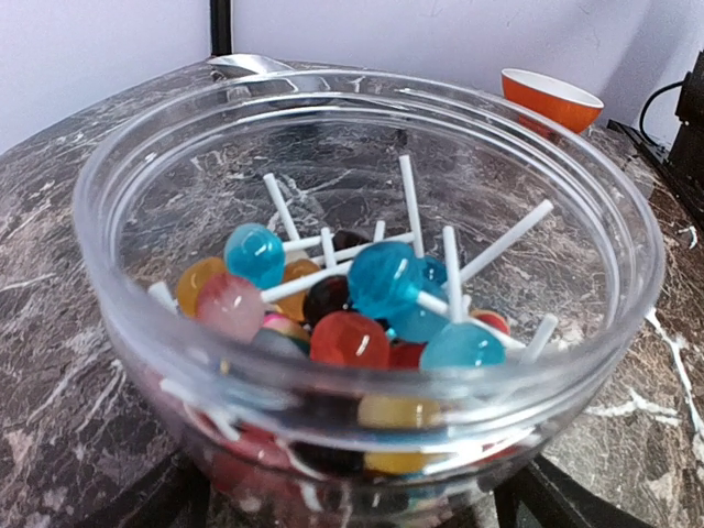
Of pixel [491, 506] and pixel [589, 18], the one with the larger depth is pixel [589, 18].
Between pixel [277, 285] and pixel [549, 50], the lens is nearest to pixel [277, 285].
Pixel [98, 378] sits 12.1 cm from the camera.
Comparing pixel [246, 297] and pixel [68, 58], the more distant object is pixel [68, 58].
The straight-line distance between pixel [98, 378] and pixel [68, 58] is 48.1 cm.
